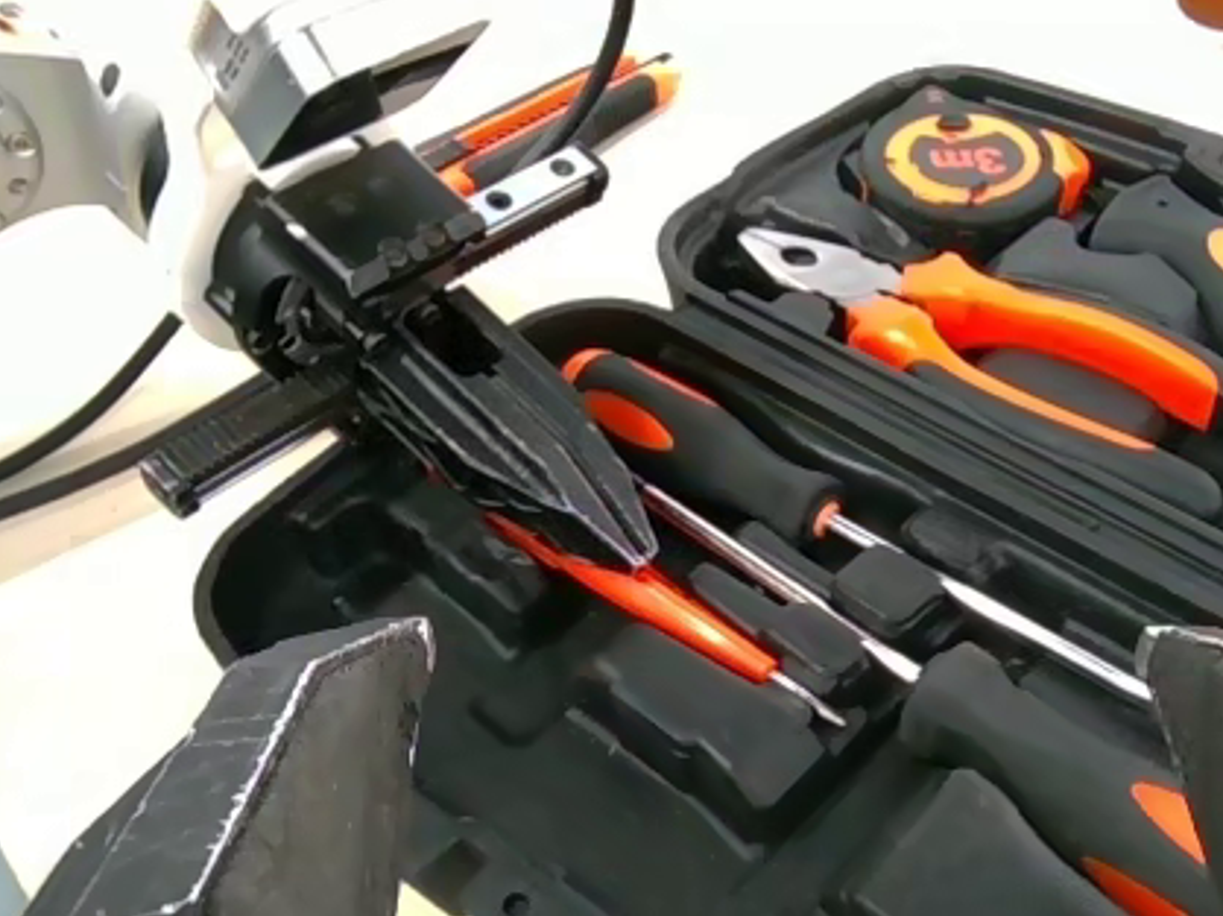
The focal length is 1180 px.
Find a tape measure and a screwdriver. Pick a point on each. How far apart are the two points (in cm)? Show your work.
Tape measure: at (955, 168), depth ~ 33.2 cm
Screwdriver: at (677, 437), depth ~ 27.7 cm
Difference across the image ~ 11.4 cm
Depth difference = 33.2 - 27.7 = 5.5 cm
Straight-line distance = sqrt(difference across the image**2 + depth difference**2) = sqrt(11.4**2 + 5.5**2) = 12.7 cm
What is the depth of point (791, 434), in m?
0.278
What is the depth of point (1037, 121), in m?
0.350
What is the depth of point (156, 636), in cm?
28.5
